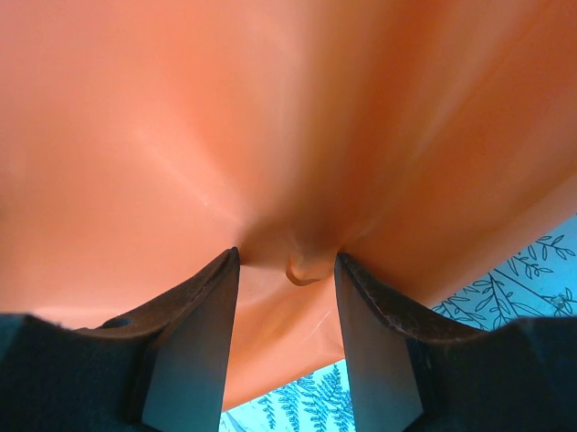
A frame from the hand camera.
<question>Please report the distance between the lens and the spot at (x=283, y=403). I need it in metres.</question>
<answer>About 0.209 metres.</answer>
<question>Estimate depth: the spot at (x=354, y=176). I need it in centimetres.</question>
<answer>About 12.3 centimetres.</answer>
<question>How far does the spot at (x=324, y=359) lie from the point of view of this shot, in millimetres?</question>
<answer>About 177 millimetres.</answer>
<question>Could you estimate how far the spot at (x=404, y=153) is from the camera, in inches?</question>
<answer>About 4.5 inches.</answer>
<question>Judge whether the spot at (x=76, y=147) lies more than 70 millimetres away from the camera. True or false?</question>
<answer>True.</answer>
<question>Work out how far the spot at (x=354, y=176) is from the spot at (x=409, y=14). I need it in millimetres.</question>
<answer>About 50 millimetres.</answer>
